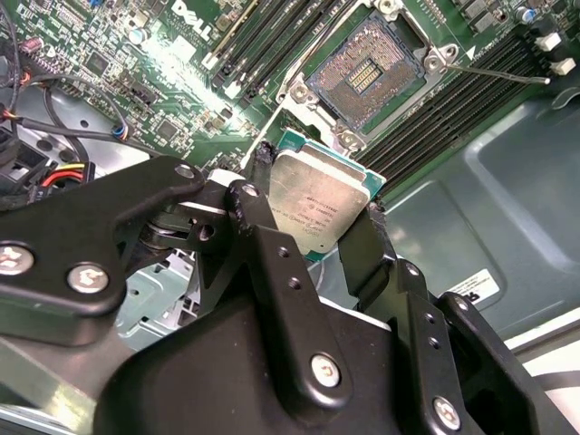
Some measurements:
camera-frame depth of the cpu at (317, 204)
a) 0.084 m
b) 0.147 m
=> b
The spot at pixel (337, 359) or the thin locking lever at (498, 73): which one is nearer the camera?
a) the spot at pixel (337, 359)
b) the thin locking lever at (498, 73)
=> a
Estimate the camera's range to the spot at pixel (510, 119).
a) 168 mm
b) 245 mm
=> b
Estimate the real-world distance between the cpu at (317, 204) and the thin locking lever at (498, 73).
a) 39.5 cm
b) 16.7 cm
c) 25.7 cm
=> b
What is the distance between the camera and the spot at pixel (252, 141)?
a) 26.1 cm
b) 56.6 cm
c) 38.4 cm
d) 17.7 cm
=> a
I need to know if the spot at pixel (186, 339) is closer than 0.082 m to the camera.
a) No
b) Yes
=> b
